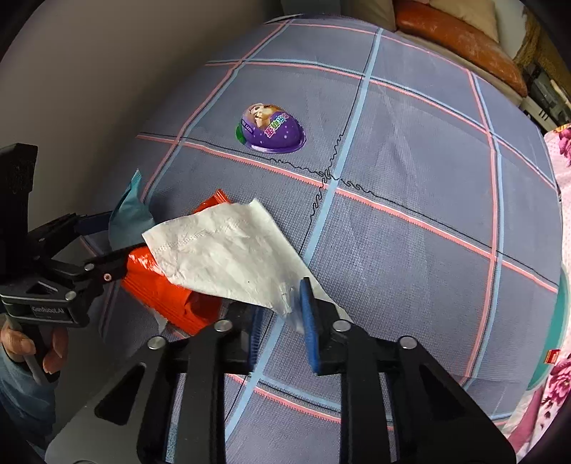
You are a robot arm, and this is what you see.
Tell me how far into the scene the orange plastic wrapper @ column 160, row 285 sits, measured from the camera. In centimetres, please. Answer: 11.5
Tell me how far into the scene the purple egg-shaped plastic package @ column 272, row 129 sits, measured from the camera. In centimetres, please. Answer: 17.0
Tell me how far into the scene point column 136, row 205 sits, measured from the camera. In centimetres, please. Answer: 15.0
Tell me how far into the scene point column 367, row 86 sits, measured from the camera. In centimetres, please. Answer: 19.1
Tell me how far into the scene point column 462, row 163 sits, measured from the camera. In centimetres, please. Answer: 15.1
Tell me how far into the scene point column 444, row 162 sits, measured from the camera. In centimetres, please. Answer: 15.5
